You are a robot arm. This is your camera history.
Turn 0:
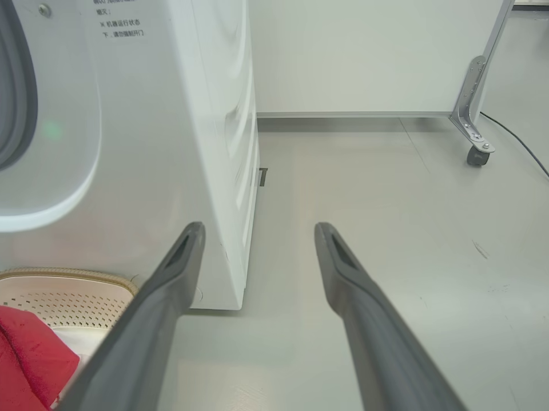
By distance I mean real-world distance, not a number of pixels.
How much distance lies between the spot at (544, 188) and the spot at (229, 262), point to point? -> My estimate is 75.8 centimetres.
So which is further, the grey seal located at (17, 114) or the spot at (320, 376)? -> Probably the spot at (320, 376).
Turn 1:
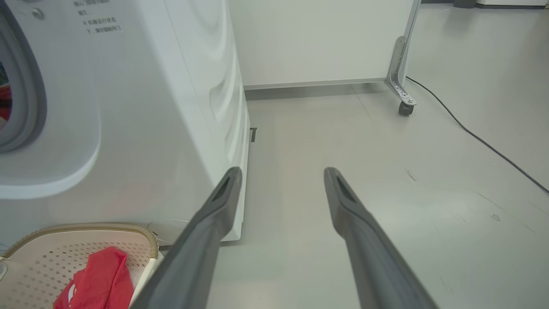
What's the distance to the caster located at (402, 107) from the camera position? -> 72.6 centimetres, roughly.
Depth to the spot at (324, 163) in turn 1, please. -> Its depth is about 59.5 centimetres.
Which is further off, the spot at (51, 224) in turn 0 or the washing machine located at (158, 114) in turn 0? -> The spot at (51, 224) in turn 0, it's more distant.
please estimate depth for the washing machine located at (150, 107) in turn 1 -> About 20.5 centimetres.
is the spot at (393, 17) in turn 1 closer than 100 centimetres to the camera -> Yes
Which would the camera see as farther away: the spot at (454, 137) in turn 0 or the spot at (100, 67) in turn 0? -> The spot at (454, 137) in turn 0 is more distant.
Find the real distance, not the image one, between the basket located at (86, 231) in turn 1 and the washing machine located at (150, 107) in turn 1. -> It comes to 29.1 centimetres.
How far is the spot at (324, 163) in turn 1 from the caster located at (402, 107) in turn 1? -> Around 38.0 centimetres.
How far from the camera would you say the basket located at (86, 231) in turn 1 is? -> The camera is 33.8 centimetres from the basket located at (86, 231) in turn 1.
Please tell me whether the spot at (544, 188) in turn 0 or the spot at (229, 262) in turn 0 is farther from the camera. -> That would be the spot at (544, 188) in turn 0.
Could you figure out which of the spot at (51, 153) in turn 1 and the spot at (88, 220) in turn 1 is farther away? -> The spot at (88, 220) in turn 1, it's more distant.
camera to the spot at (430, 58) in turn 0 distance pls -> Depth: 71.7 centimetres.
